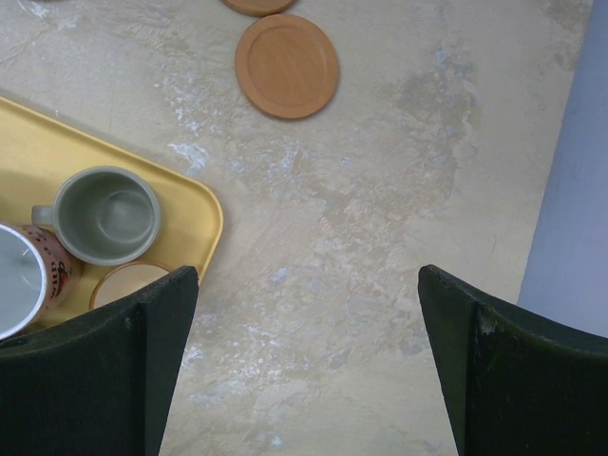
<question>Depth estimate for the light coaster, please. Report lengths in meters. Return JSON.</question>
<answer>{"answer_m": 0.320}</answer>
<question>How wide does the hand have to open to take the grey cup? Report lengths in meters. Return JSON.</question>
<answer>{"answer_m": 0.066}</answer>
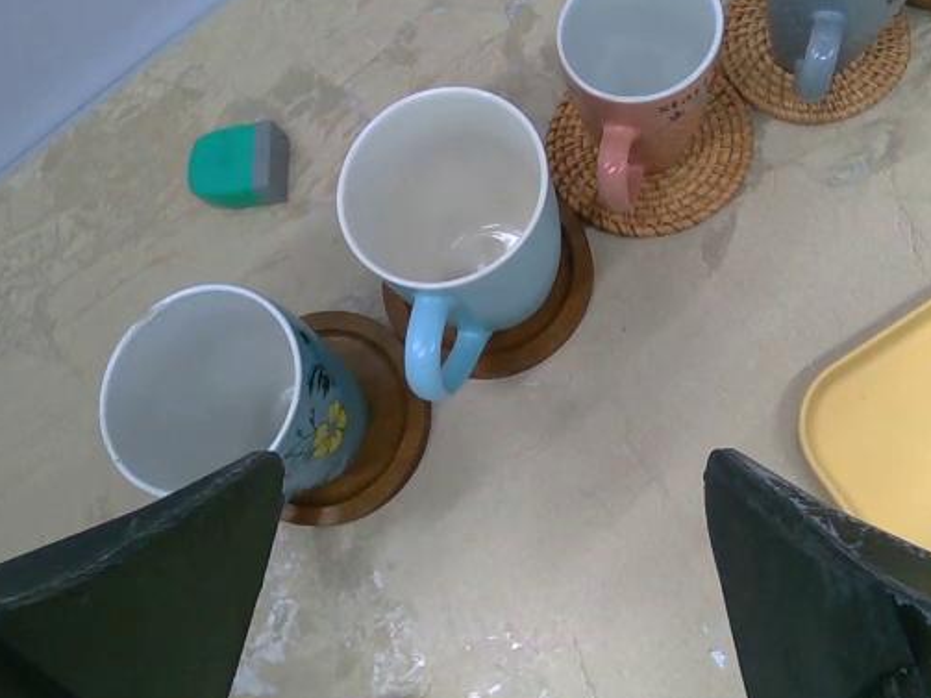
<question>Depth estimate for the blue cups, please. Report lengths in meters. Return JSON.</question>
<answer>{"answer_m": 0.332}</answer>
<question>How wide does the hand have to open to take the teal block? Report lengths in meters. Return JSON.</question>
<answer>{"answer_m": 0.057}</answer>
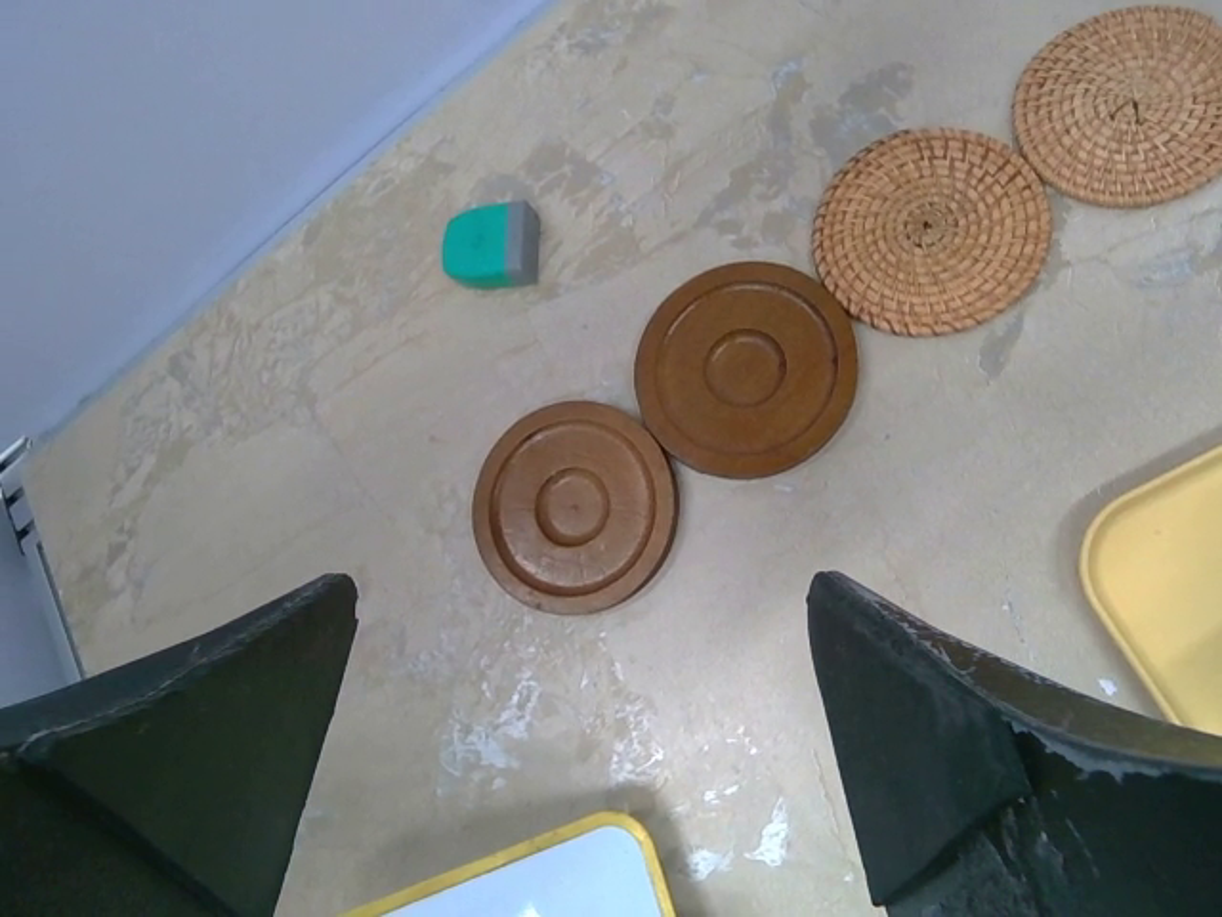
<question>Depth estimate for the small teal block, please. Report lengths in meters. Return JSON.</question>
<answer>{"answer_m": 0.408}</answer>
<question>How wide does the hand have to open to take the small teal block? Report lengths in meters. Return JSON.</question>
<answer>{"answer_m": 0.055}</answer>
